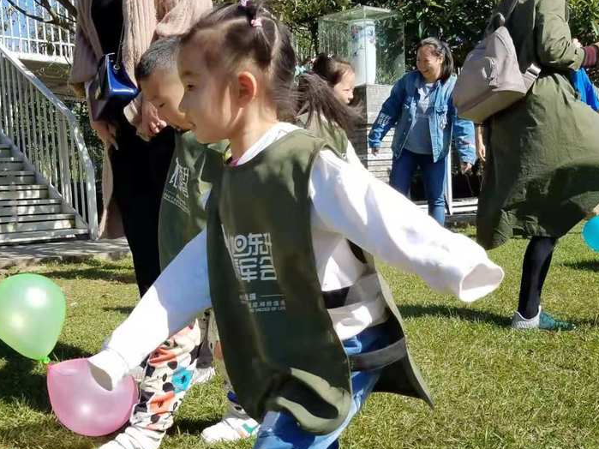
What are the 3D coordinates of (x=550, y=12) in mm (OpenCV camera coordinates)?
(1136, -960, 3541)

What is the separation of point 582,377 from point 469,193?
12.5 meters

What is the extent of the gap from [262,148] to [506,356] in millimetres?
2156

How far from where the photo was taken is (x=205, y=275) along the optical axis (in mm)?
1776

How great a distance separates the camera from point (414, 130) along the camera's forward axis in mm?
6268

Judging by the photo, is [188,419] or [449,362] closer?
[188,419]

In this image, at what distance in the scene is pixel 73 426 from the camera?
226 centimetres

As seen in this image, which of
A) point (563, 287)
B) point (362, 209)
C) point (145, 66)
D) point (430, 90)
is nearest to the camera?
point (362, 209)

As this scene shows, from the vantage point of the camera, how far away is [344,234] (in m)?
1.52

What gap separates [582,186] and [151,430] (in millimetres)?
2137

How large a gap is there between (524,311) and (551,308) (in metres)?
0.70

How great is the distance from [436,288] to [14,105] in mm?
10522

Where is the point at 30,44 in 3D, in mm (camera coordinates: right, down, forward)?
(-5040, -3362, 14492)

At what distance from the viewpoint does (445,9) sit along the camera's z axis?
10782 mm

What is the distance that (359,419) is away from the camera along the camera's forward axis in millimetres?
2719

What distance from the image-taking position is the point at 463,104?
12.0ft

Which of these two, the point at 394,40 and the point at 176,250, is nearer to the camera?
the point at 176,250

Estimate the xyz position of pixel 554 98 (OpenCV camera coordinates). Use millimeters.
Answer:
(1152, -571, 3536)

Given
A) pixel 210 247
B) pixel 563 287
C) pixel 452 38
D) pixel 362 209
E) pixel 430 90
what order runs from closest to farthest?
pixel 362 209 → pixel 210 247 → pixel 563 287 → pixel 430 90 → pixel 452 38

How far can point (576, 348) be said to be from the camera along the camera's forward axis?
11.6 feet

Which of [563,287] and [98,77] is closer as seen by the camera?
[98,77]

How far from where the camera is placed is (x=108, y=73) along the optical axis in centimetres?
283

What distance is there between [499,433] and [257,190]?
1.38m
